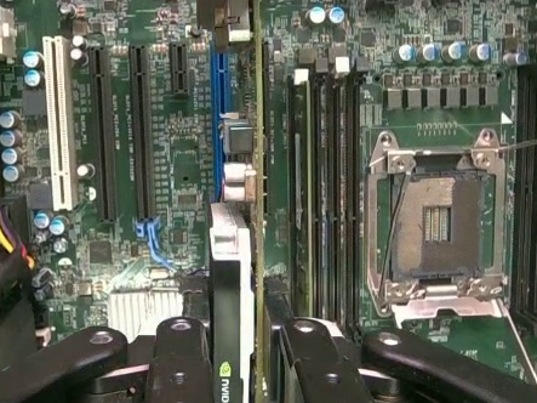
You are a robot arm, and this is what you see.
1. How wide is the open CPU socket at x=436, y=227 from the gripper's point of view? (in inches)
3.1in
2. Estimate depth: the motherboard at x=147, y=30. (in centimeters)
24.4cm, roughly.
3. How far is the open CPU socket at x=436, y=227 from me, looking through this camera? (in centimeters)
It's 25.8cm away.
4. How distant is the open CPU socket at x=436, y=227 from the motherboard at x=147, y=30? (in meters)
I'd say 0.187m.
